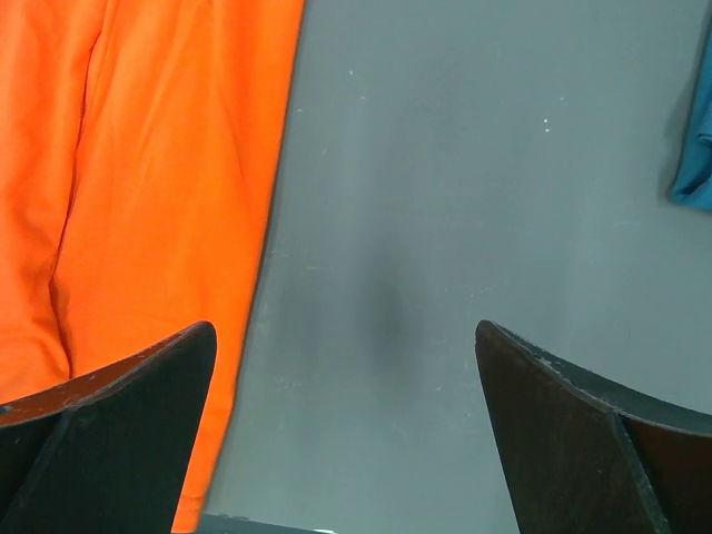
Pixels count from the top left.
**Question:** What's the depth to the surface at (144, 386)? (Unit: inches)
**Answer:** roughly 3.8in

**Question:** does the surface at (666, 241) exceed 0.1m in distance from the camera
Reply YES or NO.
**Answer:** YES

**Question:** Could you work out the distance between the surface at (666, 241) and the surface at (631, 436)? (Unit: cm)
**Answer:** roughly 21.5cm

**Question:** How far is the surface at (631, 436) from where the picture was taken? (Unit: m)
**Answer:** roughly 0.066m

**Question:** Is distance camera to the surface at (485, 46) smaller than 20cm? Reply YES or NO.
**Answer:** NO

